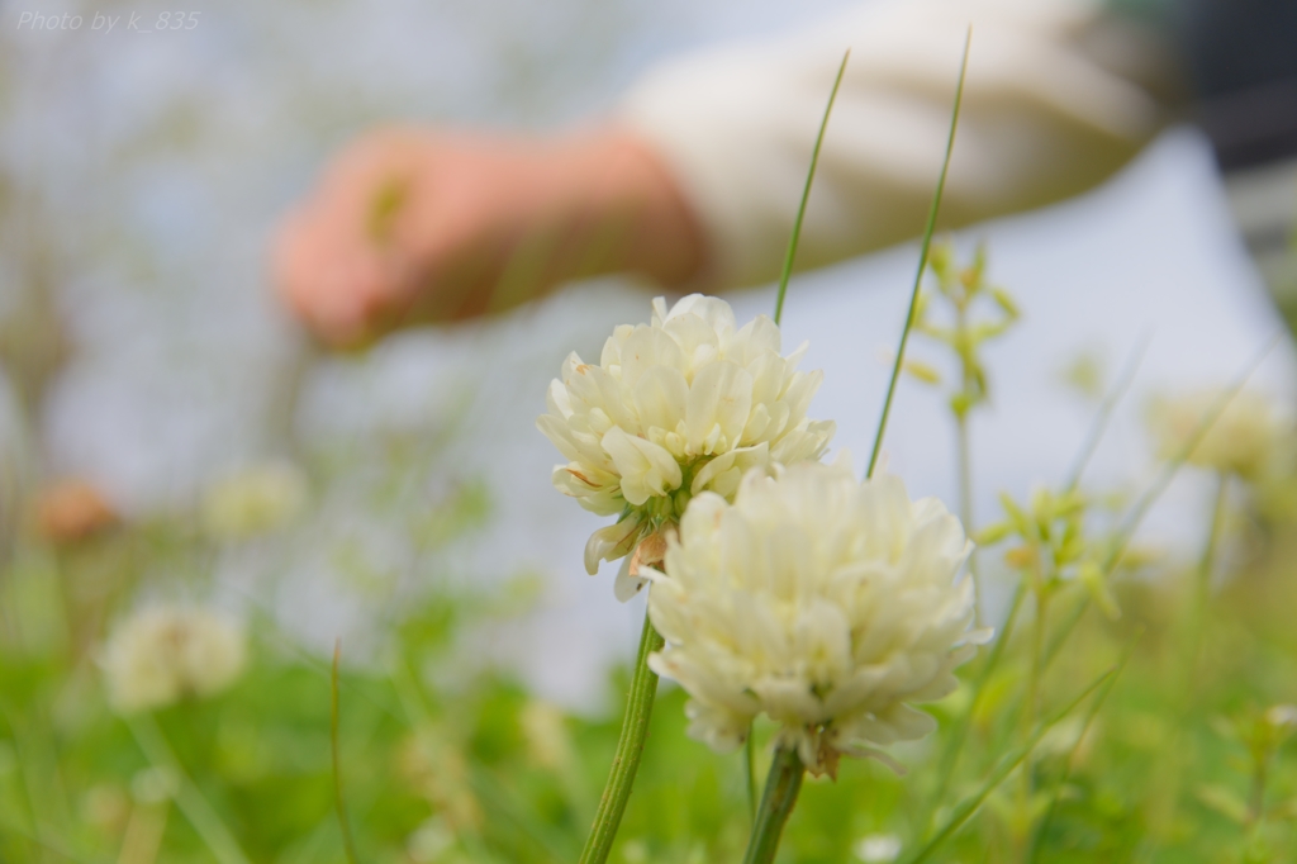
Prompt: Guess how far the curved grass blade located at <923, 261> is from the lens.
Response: 11.7 centimeters

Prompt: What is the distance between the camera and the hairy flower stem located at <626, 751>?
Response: 9.3 centimeters

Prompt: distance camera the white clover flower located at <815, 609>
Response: 8.5 centimeters

